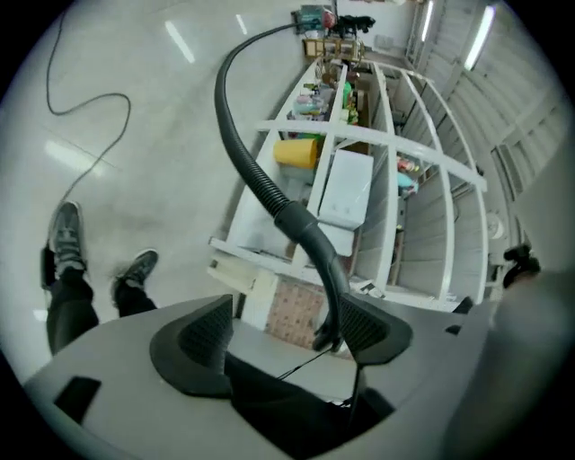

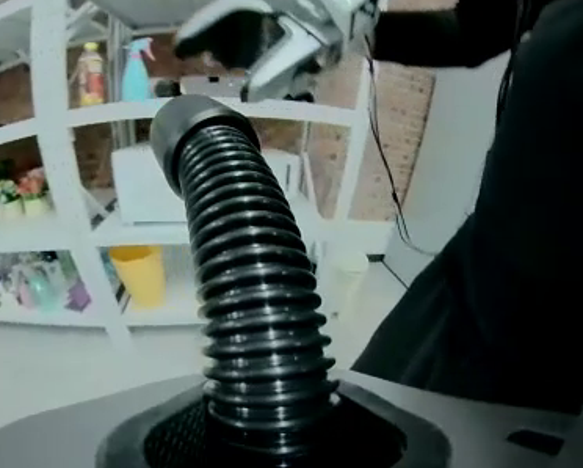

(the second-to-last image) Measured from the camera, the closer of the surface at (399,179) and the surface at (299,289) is the surface at (399,179).
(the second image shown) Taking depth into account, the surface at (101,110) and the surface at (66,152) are 18.4 cm apart.
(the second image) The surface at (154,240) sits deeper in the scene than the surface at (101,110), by 22.9 cm.
